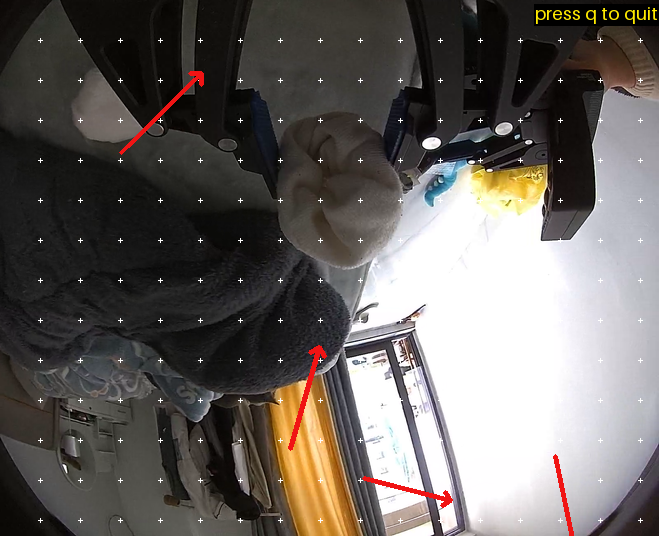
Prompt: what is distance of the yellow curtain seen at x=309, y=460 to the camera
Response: 51.4 in

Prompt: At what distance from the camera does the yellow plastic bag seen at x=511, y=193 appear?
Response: 30.1 in

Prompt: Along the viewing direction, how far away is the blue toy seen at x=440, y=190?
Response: 34.1 in

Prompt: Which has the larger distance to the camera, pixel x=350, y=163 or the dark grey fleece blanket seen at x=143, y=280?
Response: The dark grey fleece blanket seen at x=143, y=280

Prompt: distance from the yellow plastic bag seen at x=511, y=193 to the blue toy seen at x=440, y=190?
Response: 11.7 in

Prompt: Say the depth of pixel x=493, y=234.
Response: 43.5 in

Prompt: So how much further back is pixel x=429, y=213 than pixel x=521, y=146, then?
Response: 34.5 in

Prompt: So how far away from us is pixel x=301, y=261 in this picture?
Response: 12.3 in

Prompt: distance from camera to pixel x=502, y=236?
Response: 40.9 in

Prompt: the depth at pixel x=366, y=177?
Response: 3.4 in

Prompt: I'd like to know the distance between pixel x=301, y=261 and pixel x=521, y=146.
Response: 10.6 in

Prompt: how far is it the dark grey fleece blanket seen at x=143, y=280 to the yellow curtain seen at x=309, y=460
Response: 69.4 in

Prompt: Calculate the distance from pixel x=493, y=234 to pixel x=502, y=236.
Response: 2.8 in

